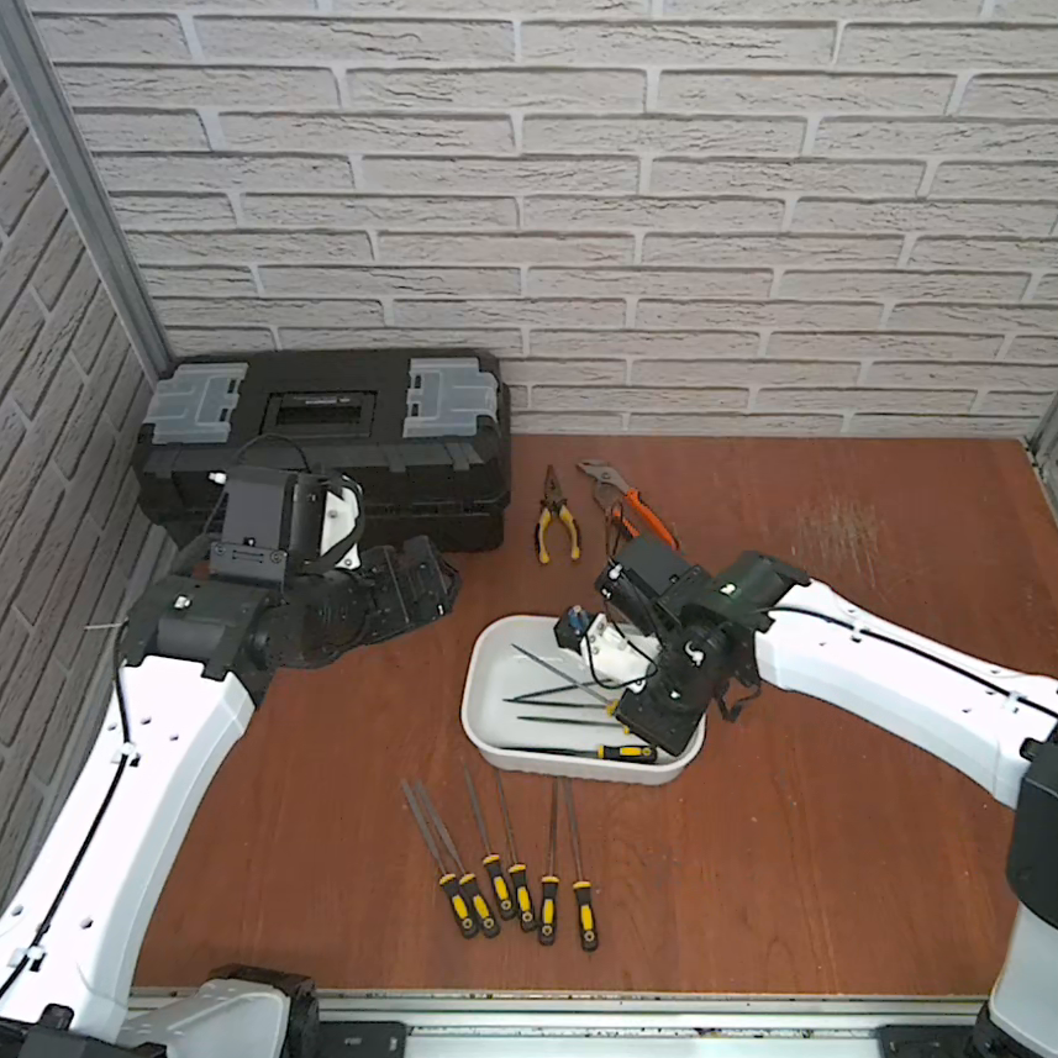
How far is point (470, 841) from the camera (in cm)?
88.3
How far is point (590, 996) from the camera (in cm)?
82.2
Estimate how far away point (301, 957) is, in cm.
82.1
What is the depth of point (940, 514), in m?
1.15
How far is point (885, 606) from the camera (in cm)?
106.2
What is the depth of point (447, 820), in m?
0.90
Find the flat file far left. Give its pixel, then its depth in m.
(453, 888), 0.848 m
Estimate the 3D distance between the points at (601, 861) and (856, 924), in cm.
24.5
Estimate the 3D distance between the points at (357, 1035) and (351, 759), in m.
0.26
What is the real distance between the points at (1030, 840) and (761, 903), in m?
0.42
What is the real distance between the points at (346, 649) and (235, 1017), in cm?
24.8
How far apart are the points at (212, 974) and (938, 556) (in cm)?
90.5
